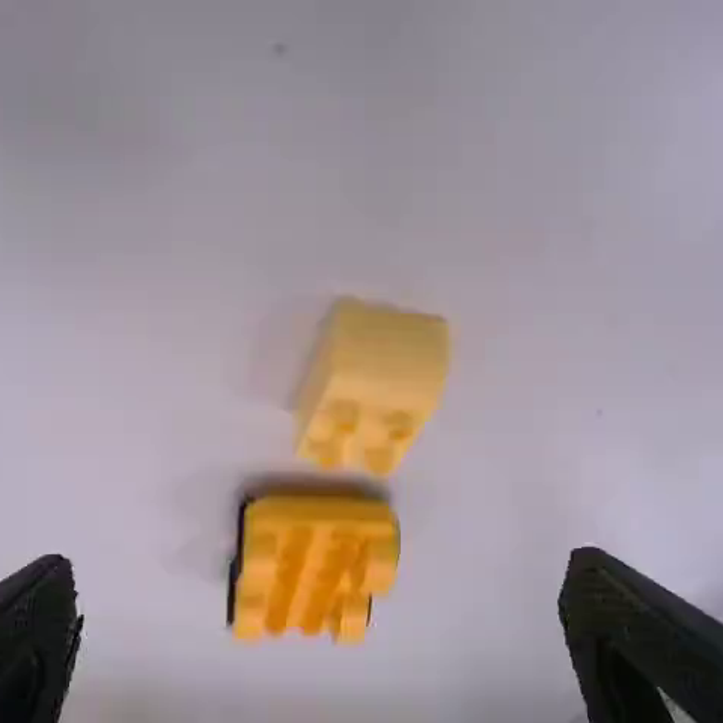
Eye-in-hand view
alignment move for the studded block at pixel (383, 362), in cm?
Right 1.6 centimeters / up 0.6 centimeters
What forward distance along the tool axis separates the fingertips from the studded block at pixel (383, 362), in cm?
7.0 centimeters
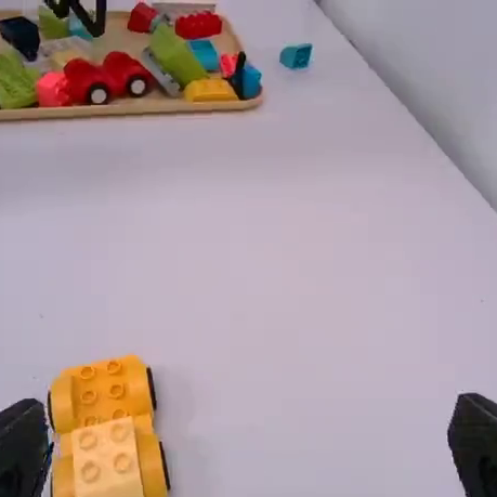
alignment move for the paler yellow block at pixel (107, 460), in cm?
Left 7.3 centimeters / down 11.2 centimeters
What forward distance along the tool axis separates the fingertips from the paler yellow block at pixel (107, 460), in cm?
8.0 centimeters
